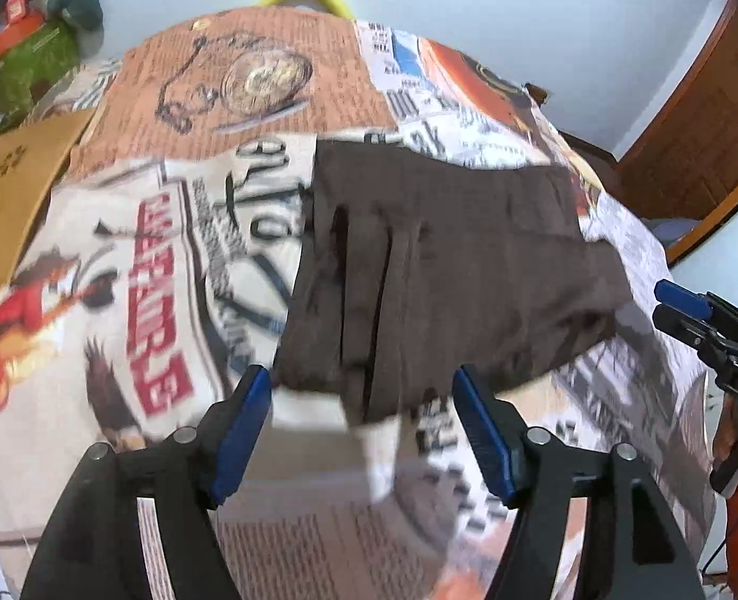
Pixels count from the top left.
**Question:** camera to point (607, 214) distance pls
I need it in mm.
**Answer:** 294 mm.

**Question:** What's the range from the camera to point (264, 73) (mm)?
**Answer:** 342 mm.

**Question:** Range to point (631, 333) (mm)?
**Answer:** 224 mm.

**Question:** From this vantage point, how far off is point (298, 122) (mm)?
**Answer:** 322 mm.

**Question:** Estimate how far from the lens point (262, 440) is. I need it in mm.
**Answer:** 148 mm.

